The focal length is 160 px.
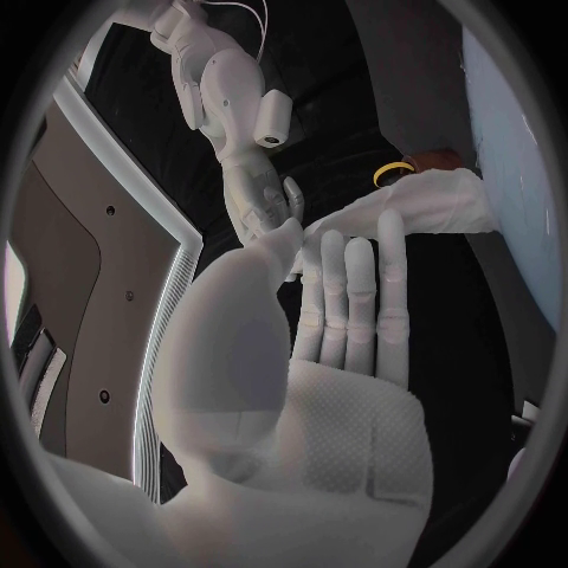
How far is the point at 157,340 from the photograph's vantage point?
1.062m

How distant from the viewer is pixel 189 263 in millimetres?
1391

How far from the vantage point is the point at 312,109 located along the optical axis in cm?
73.9

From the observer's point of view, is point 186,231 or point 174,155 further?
point 186,231

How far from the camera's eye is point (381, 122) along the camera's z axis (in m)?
0.372

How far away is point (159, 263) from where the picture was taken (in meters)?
1.138

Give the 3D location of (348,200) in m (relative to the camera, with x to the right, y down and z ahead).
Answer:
(0.316, -0.344, 0.731)

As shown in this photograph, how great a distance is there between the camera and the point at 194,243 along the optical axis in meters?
1.437

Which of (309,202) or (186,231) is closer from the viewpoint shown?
(309,202)

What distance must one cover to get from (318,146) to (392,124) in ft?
2.211

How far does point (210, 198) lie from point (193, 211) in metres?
0.258

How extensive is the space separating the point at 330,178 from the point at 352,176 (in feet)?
0.422

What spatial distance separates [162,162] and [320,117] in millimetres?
1243

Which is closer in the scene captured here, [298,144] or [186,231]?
[298,144]

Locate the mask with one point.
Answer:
(421,207)

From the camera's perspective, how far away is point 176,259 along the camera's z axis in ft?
4.210

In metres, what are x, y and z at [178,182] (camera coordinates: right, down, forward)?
(-0.930, -0.715, 1.104)

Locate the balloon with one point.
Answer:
[521, 142]

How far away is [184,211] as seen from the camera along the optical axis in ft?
4.376
